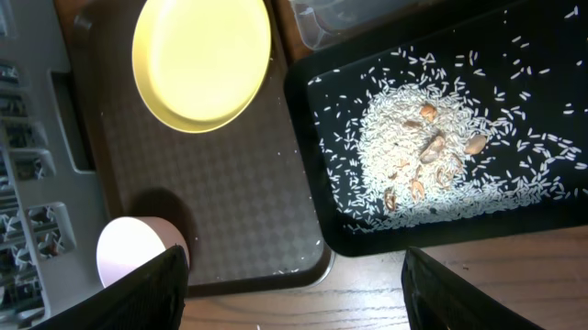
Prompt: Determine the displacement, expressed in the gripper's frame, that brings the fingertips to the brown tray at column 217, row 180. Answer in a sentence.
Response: The gripper should go 3.5 in left, 3.7 in down and 9.5 in forward.

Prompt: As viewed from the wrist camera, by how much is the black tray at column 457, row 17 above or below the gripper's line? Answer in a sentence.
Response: Shift 3.2 in up to line up.

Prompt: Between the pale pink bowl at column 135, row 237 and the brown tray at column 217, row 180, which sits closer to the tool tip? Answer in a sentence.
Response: The brown tray is closer.

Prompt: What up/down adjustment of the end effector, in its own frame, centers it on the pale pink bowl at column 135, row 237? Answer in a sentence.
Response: You'd move 7.1 in down.

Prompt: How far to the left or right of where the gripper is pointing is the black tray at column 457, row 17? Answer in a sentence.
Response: It's 5.6 in right.

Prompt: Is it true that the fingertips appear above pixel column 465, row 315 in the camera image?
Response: Yes.

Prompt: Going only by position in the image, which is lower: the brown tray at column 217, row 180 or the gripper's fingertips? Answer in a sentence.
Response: The gripper's fingertips are lower in the image.

